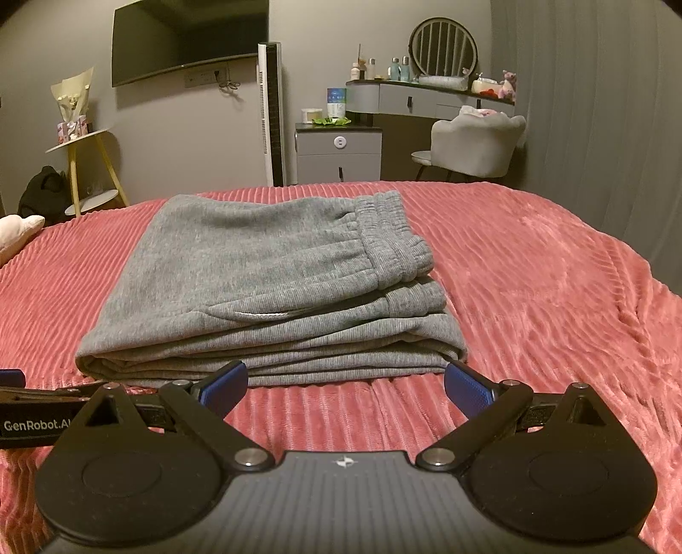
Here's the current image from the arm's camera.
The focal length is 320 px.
far object the point at (208, 38) vs the folded grey sweatpants at (273, 290) ... point at (208, 38)
less depth (the point at (527, 154) vs the point at (295, 405)) ... point at (295, 405)
the point at (584, 372) observed depth (millimeters) ... 236
proximity winner the point at (299, 442) vs the point at (605, 425) ... point at (605, 425)
estimated 3D distance, the folded grey sweatpants at (273, 290) to the point at (527, 154) (millimeters) ... 1660
